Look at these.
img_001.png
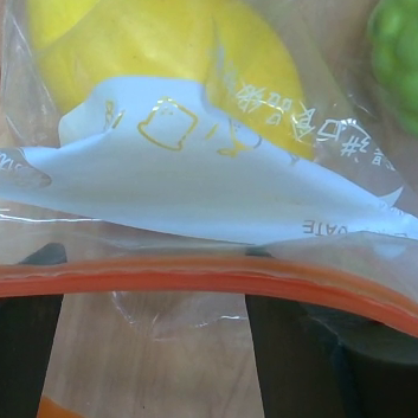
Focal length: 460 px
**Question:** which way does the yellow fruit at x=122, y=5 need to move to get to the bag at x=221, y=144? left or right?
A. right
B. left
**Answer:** A

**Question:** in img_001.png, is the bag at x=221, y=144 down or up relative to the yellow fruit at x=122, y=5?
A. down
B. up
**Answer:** A

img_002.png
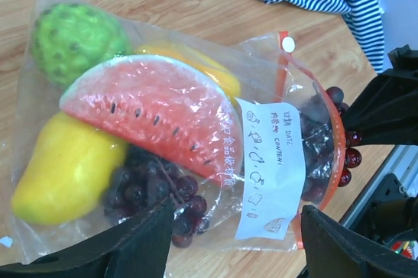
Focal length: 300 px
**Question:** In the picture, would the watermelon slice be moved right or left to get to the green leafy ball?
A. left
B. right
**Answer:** A

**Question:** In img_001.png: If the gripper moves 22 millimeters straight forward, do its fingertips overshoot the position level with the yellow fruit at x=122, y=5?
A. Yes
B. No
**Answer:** B

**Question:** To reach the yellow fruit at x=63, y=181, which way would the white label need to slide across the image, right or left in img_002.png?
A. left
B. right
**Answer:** A

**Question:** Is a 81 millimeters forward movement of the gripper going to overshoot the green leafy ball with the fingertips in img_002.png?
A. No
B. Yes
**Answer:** A

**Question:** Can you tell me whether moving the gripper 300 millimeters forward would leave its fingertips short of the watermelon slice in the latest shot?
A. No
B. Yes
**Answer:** A

